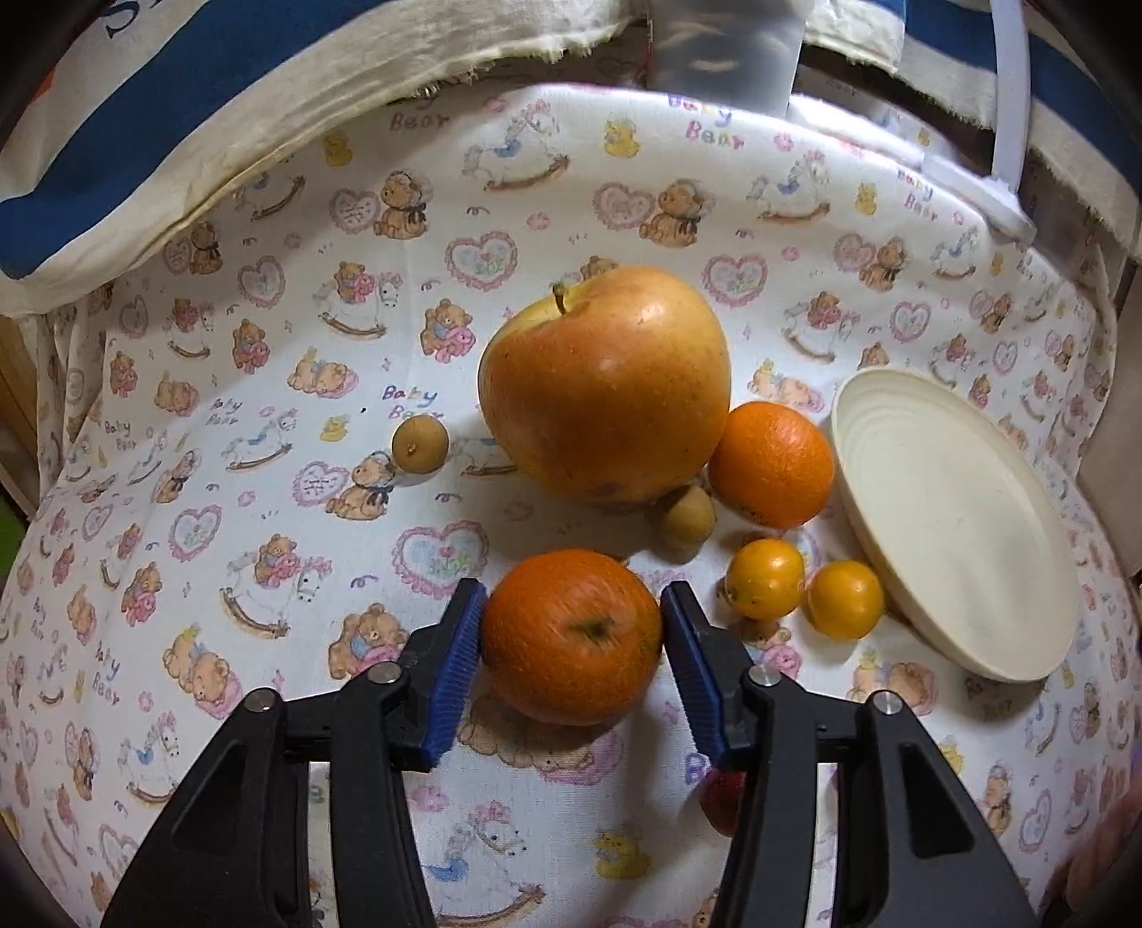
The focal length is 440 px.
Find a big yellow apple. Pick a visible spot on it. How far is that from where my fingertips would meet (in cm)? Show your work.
Where the fingertips would meet: pixel (568, 590), depth ~ 13.1 cm
Big yellow apple: pixel (604, 385), depth ~ 11.1 cm
Forward = object depth - fingertip depth = 11.1 - 13.1 = -2.0 cm
Right of the fingertips ~ 0.9 cm
Down from the fingertips ~ -5.8 cm
Total distance = sqrt(forward**2 + right**2 + down**2) = sqrt((-2.0)**2 + 0.9**2 + (-5.8)**2) = 6.2 cm
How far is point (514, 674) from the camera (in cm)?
9.8
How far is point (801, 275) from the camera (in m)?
0.198
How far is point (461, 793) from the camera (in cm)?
10.1
